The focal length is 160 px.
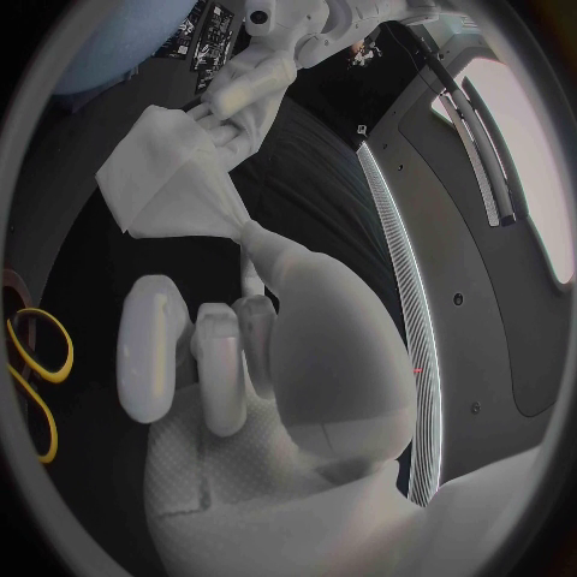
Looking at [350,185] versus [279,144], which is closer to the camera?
[279,144]

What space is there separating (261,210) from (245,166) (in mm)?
262

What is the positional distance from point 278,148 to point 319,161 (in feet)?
1.495

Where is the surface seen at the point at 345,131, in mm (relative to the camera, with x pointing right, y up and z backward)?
(967, 1973, -1974)

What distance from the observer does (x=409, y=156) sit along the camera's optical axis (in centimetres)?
127.0

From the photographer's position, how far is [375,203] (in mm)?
1722

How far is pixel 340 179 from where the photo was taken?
1.373m

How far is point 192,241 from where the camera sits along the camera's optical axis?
0.521m

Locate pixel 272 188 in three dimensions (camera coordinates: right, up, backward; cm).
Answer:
(-6.5, 44.1, -82.3)

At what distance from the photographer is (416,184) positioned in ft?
3.931

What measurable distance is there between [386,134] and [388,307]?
2.026 m

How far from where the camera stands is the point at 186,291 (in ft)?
1.544

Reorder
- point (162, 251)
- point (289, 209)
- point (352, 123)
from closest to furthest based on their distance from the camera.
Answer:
point (162, 251) → point (289, 209) → point (352, 123)

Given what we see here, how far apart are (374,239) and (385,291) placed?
1.419 feet

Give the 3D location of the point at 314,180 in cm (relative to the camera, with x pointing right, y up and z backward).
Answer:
(22.5, 64.0, -108.9)

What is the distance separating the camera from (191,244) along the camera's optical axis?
51.7 centimetres

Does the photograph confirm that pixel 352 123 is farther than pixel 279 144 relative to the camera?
Yes

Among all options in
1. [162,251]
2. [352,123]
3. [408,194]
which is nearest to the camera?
[162,251]

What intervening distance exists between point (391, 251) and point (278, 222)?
4.315 feet

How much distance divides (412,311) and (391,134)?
1917 mm

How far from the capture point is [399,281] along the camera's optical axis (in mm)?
1283

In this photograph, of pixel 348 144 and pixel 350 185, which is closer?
pixel 350 185

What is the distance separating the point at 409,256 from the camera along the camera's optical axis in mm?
1233
